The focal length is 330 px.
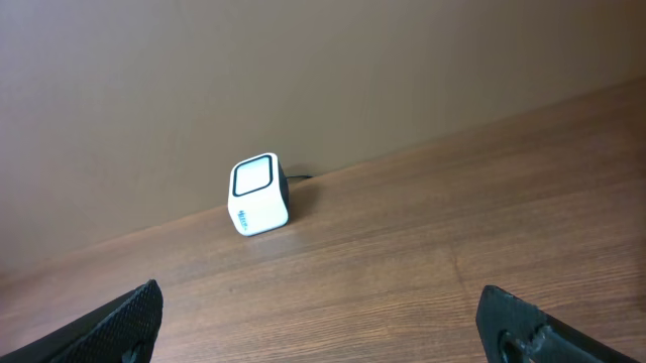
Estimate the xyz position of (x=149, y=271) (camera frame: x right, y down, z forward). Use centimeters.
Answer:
(-28.6, 15.4, 54.8)

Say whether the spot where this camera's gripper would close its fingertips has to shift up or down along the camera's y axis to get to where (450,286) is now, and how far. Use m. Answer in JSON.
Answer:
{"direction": "down", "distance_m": 0.067}

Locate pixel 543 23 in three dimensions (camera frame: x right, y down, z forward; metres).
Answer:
(0.355, -0.249, 0.515)

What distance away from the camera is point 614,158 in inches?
15.28

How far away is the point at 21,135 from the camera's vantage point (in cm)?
63.9

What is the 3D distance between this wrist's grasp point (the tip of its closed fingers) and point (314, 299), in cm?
28.2

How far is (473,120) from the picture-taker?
58.9 centimetres

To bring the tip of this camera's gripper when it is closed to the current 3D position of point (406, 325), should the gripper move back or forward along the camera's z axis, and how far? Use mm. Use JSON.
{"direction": "forward", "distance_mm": 199}

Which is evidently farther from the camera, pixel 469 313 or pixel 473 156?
pixel 473 156

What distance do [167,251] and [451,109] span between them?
572mm

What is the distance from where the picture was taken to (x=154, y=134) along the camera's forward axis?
626 millimetres

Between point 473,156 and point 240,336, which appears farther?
point 473,156

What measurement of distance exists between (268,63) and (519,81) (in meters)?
0.430

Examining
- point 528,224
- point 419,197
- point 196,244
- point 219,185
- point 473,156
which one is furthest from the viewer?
point 219,185

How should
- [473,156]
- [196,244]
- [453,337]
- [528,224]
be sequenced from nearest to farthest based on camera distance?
[453,337] → [528,224] → [473,156] → [196,244]

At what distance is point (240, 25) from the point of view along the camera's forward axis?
53.4cm

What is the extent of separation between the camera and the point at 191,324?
0.396 m

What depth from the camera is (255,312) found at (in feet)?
1.232

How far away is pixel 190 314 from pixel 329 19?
479mm

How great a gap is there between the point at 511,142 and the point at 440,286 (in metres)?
0.304

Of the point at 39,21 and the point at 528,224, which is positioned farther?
the point at 39,21

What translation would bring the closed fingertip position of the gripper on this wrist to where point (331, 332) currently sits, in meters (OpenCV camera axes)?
(0.011, 0.112, 0.220)

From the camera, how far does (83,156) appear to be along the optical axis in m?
0.654

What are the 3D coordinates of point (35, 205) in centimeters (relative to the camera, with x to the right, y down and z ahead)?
(-62.4, 5.4, 71.2)

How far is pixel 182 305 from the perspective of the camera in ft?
1.425

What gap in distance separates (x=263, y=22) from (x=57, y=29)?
352mm

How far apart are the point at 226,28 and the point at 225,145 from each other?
8.19 inches
